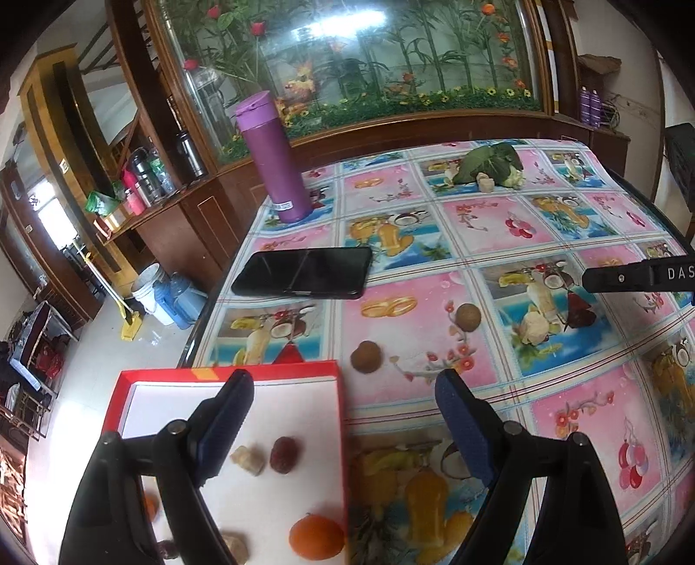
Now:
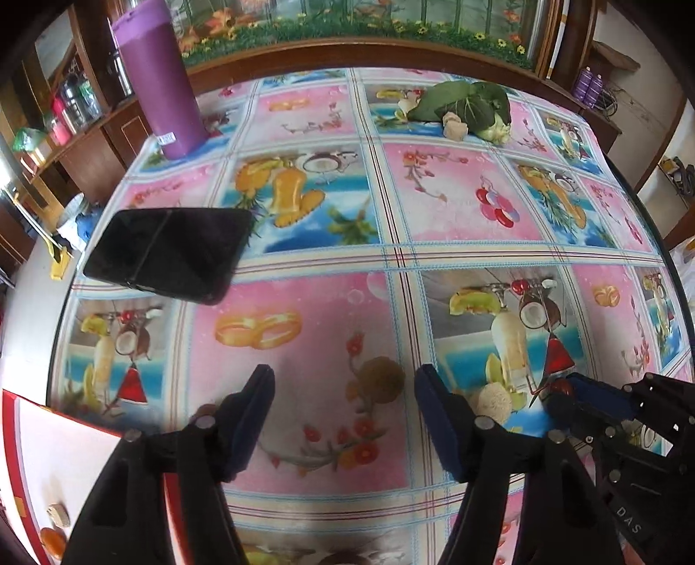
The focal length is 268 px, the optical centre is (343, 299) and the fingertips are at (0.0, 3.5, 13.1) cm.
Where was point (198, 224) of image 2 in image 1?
[334, 254]
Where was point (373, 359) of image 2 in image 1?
[462, 311]
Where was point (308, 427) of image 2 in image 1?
[429, 353]
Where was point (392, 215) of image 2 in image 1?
[456, 242]
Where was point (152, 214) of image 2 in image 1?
[293, 252]
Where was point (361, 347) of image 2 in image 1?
[453, 308]
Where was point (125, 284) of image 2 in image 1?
[280, 293]
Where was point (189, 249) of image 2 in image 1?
[333, 269]
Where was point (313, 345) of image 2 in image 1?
[425, 310]
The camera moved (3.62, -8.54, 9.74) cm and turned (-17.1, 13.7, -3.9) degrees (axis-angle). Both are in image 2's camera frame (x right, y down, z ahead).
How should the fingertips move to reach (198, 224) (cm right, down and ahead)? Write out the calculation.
In image 1: (334, 254)
Lens distortion: too large to triangulate
Depth ≈ 17.6 cm
Right of the camera ≈ -11.0 cm
Down from the camera ≈ -5.7 cm
Offset = (right, down, depth) - fingertips = (-11.0, -5.7, 17.6) - (0.0, 3.5, 13.1) = (-11.0, -9.2, 4.5) cm
Between the fingers? no
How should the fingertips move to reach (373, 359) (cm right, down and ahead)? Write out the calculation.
In image 1: (462, 311)
Lens distortion: small
Without the rotation = (462, 311) rotated by (17.1, -13.7, 3.9) degrees = (395, 237)
Parallax in y = 237 - 359 = -122 px
Pixels from centre = 237 - 299 = -62 px
Depth = (focal length × move down - pixels from centre × move ahead) / parallax = (268 × (-8.54) - (-62) × 9.74) / (-122) = (-2288.72 - (-603.88)) / (-122) = -1684.84 / (-122) = 13.8 cm
Right of the camera = (x - centre x) × depth / focal length = (373 - 343) × 13.8 / 268 = 1.5 cm
Down from the camera = (y - centre y) × depth / focal length = (359 - 299) × 13.8 / 268 = 3.1 cm
Offset = (right, down, depth) - fingertips = (1.5, 3.1, 13.8) - (0.0, 3.5, 13.1) = (1.5, -0.4, 0.7) cm
Between the fingers? maybe
